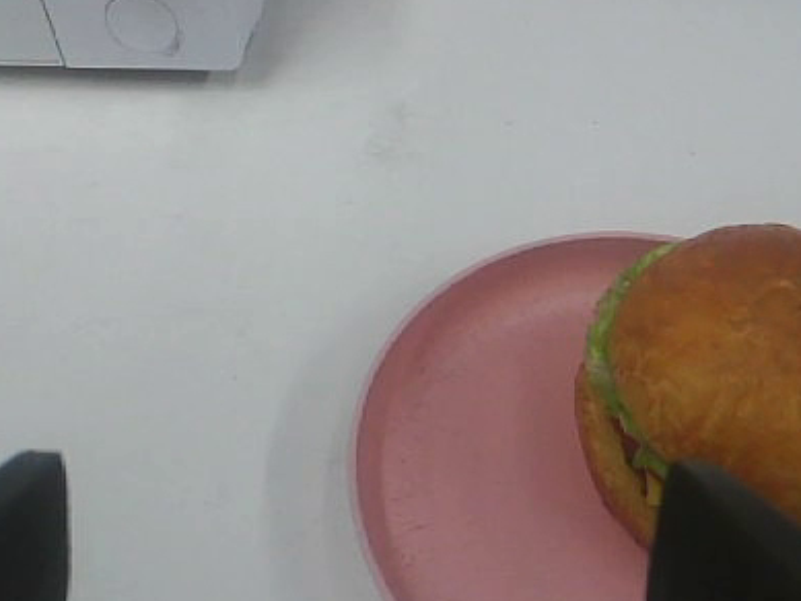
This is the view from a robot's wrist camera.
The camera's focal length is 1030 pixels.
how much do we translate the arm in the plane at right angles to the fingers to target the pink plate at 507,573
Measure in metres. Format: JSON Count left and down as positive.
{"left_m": -0.052, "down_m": 0.158}

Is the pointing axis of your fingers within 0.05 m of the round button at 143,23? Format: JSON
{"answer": false}

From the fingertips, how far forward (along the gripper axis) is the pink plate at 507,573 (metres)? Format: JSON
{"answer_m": 0.196}

